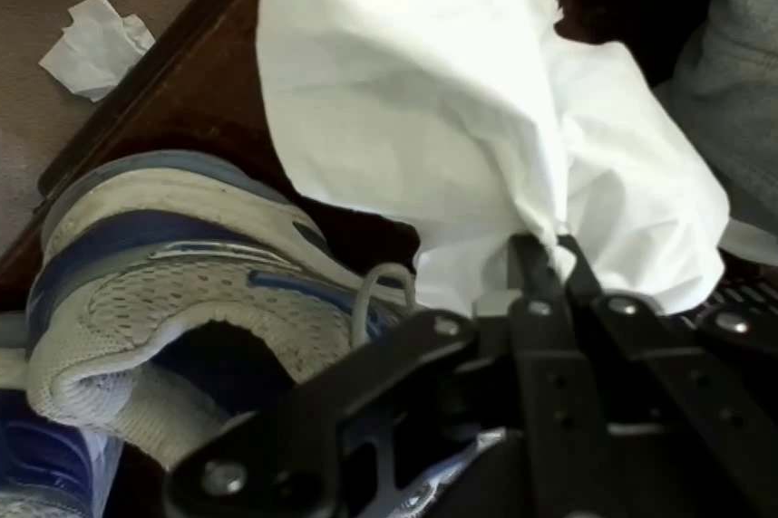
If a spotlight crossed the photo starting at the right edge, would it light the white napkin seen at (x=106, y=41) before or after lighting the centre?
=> after
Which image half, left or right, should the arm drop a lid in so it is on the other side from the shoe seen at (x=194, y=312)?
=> right
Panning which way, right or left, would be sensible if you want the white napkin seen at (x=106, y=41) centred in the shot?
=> left
